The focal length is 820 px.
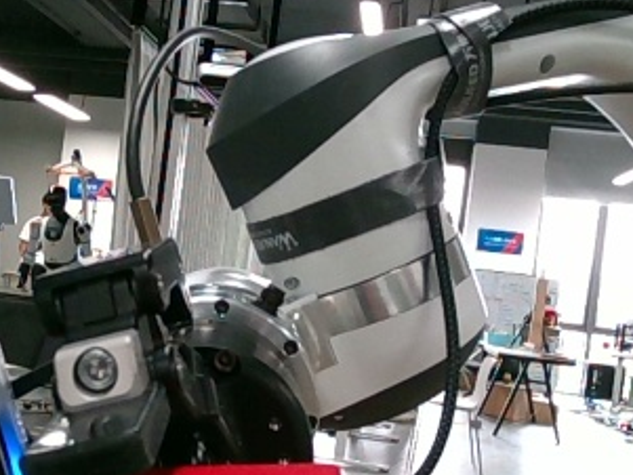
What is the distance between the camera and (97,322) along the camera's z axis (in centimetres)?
16.5

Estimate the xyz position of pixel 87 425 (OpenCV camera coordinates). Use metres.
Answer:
(-0.043, 0.035, 0.147)

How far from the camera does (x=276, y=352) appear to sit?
0.933 feet

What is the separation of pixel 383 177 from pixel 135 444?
24.0 centimetres

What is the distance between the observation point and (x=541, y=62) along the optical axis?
0.418 meters

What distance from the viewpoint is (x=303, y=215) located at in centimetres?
36.5

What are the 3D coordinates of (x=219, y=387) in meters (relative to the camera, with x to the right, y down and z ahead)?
(-0.032, 0.049, 0.262)

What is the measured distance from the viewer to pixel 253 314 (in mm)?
299

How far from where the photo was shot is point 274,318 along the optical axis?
0.332m

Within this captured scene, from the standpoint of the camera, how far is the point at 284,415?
0.875 feet

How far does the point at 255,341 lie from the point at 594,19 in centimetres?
25.7

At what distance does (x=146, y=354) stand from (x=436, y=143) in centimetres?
24.7

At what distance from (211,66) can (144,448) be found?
1169 mm

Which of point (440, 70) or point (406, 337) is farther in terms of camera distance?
point (440, 70)

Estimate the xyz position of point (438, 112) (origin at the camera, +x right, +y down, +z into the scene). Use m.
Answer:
(0.056, -0.057, 0.386)

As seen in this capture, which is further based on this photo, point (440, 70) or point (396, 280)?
point (440, 70)

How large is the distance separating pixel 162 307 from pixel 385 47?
9.37 inches

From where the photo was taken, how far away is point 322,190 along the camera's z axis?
36.4 cm

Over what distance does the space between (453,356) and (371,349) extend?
0.119 feet

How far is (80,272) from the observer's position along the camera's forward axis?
16.9 centimetres

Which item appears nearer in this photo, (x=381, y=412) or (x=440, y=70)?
(x=381, y=412)
